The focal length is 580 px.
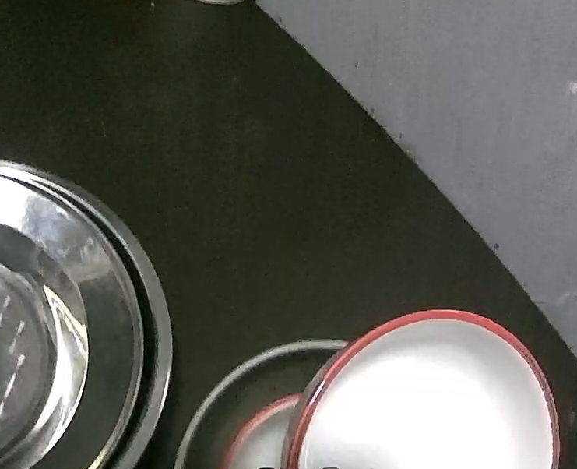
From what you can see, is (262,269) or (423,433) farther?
(262,269)

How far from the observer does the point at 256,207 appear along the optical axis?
31.1 centimetres

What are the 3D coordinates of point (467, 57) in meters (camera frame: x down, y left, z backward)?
(-0.116, -0.112, -0.350)

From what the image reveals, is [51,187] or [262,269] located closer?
[51,187]

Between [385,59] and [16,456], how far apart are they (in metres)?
0.336

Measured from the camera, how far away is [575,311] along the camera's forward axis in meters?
0.346

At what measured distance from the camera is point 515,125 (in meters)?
0.343

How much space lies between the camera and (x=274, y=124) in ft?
1.189

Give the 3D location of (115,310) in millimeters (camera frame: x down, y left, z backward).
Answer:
(27, 64, -210)

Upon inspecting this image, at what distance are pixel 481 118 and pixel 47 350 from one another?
28.8cm

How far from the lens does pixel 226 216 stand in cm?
29.8

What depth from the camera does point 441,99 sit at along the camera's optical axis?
0.375m

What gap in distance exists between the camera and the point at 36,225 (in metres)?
0.220

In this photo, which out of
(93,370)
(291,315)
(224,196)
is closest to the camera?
(93,370)

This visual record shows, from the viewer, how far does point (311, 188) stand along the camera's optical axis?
33.7cm

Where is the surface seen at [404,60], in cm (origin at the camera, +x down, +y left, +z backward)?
(-12.1, -7.7, -38.4)

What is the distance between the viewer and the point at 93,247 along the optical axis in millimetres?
220

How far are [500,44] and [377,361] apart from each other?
10.08 inches

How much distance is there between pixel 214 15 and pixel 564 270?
1.008 feet

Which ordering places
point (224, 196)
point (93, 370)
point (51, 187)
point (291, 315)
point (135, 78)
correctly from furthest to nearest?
point (135, 78) > point (224, 196) > point (291, 315) > point (51, 187) > point (93, 370)

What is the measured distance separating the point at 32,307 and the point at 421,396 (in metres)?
0.150

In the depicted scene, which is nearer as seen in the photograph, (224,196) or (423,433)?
(423,433)

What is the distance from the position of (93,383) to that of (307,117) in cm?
24.1
